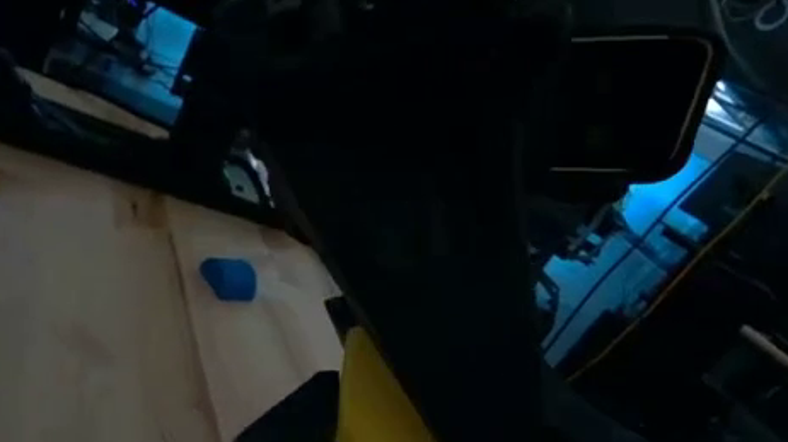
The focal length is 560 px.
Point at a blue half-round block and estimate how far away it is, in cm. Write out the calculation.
Position in the image: (227, 273)
Edges: (207, 279), (256, 279)
Apparent size = 256 - 207 = 49 px
Physical size: about 3.7 cm
Depth = focal length * physical size / apparent size = 560 * 3.7 / 49 = 42.3 cm
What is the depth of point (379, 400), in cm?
9.3
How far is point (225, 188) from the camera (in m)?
0.543
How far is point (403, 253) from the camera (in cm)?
8.7
